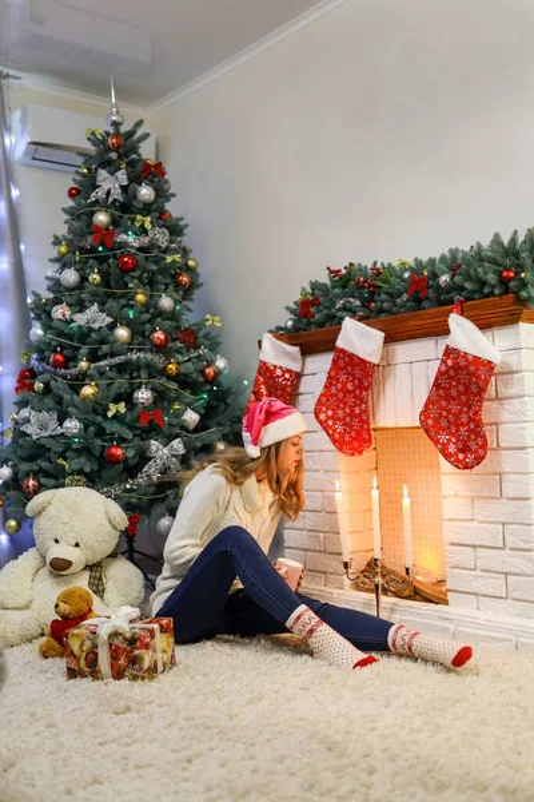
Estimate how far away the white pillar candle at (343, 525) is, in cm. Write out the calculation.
Endpoints: (337, 479), (348, 569)
Physical size ≈ 32.5 cm
Size in pixels = √((348 − 337)² + (569 − 479)²) = 91 px
Focal length ≈ 800 px
Depth = focal length × physical size / size in pixels = 800 × 32.5 / 91 = 285.7 cm
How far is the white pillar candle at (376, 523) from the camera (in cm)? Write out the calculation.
Endpoints: (374, 476), (378, 560)
Physical size ≈ 27.7 cm
Size in pixels = √((378 − 374)² + (560 − 476)²) = 84 px
Depth = focal length × physical size / size in pixels = 800 × 27.7 / 84 = 263.8 cm
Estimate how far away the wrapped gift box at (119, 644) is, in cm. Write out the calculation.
Endpoints: (65, 645), (175, 646)
Physical size ≈ 31.1 cm
Size in pixels = √((175 − 65)² + (646 − 645)²) = 110 px
Depth = focal length × physical size / size in pixels = 800 × 31.1 / 110 = 226.2 cm
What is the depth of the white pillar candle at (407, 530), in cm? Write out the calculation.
Endpoints: (405, 484), (409, 576)
Physical size ≈ 30.0 cm
Size in pixels = √((409 − 405)² + (576 − 484)²) = 92 px
Depth = focal length × physical size / size in pixels = 800 × 30.0 / 92 = 260.9 cm
